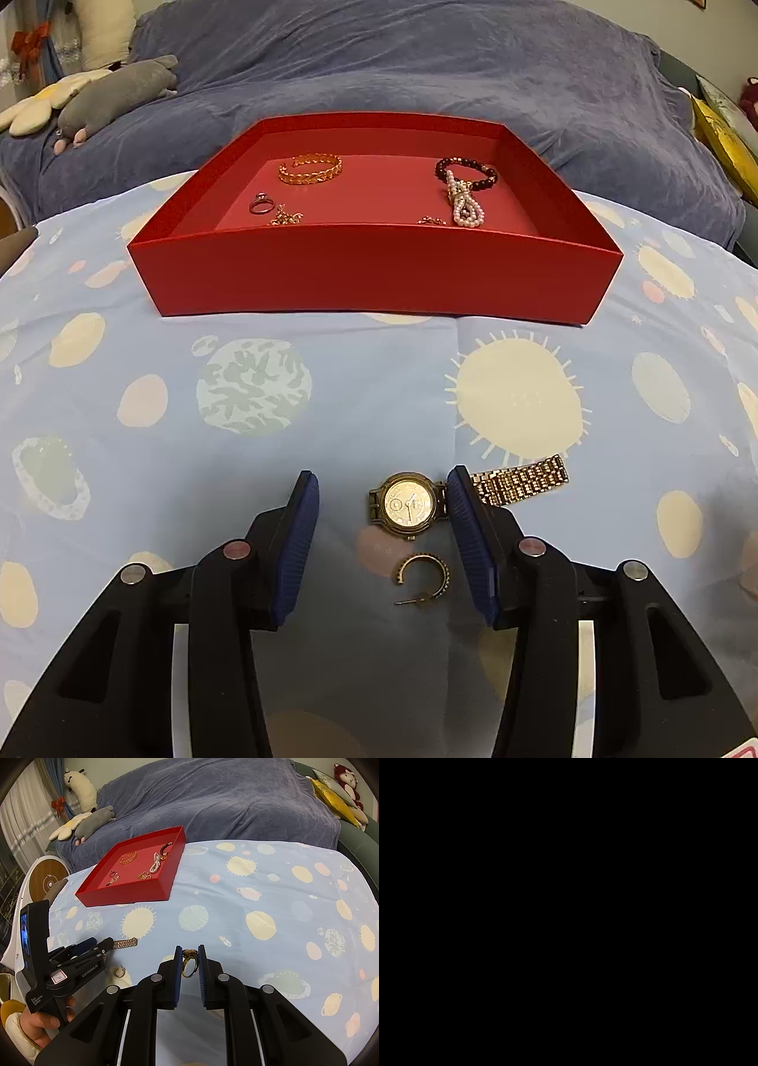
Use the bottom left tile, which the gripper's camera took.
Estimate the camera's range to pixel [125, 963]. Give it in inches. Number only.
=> 7.6
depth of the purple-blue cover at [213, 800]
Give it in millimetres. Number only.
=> 698
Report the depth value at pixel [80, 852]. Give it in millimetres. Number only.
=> 876
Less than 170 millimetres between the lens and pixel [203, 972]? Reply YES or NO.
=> YES
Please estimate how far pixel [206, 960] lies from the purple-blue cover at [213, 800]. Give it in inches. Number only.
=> 37.2
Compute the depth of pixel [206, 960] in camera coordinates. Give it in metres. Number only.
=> 0.096
